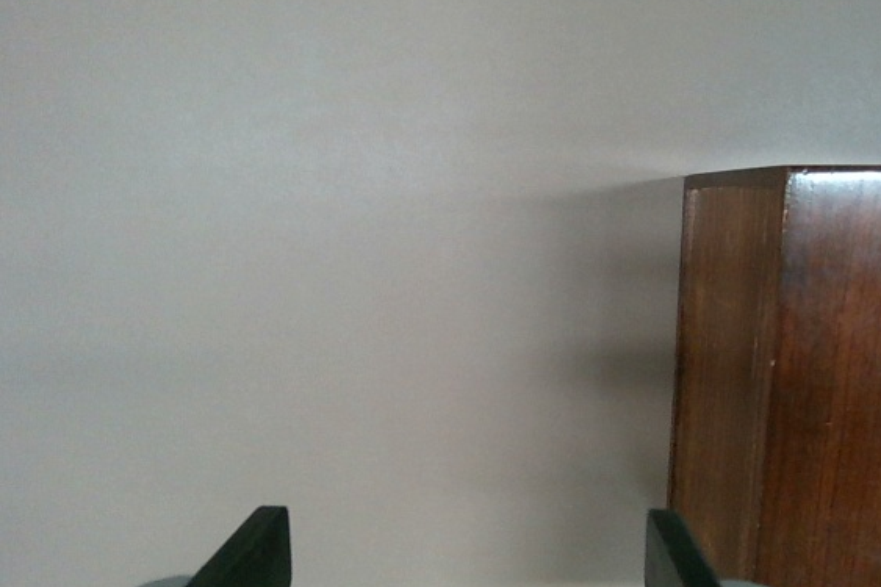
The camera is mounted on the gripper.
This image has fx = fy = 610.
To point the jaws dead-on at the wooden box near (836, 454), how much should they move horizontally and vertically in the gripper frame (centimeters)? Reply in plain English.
Aligning the claw with the wooden box near (836, 454) in the gripper frame takes 21.2 centimeters to the right and 4.3 centimeters down.
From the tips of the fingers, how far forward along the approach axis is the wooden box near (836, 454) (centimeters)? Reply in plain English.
Along where the gripper points, the separation between its tips and the wooden box near (836, 454) is 20.1 centimeters.
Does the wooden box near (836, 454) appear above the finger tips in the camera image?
Yes.
